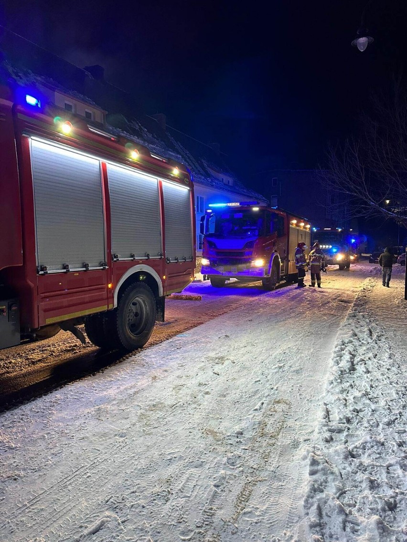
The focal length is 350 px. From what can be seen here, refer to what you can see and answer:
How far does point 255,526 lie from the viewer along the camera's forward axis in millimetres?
2076

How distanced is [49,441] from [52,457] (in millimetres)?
257

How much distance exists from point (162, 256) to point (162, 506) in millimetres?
4192

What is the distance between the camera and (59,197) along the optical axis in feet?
13.1

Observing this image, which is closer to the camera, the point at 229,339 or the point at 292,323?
the point at 229,339

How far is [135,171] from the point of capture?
17.5 ft

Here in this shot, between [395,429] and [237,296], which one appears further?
[237,296]

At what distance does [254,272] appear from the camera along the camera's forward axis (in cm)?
1209

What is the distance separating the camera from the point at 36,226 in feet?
12.0

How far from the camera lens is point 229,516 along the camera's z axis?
2154mm

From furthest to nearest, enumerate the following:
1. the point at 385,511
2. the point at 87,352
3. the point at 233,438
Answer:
the point at 87,352 > the point at 233,438 > the point at 385,511

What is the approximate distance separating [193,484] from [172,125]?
93.8 feet

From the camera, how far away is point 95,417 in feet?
11.1

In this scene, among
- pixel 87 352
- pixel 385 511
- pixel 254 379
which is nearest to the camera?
pixel 385 511

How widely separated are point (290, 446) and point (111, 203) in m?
3.68

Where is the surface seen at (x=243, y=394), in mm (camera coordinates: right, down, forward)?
(457, 1397, 3904)

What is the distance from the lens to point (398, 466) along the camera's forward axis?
2.58 meters

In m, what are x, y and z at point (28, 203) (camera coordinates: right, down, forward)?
(-1.81, -0.70, 3.57)

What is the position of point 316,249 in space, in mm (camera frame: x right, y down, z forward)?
(4600, -862, 13992)

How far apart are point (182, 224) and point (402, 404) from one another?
4.68 metres

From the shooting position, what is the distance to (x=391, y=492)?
7.55 ft

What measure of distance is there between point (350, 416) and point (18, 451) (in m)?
2.97

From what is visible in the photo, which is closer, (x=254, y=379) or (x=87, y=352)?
(x=254, y=379)
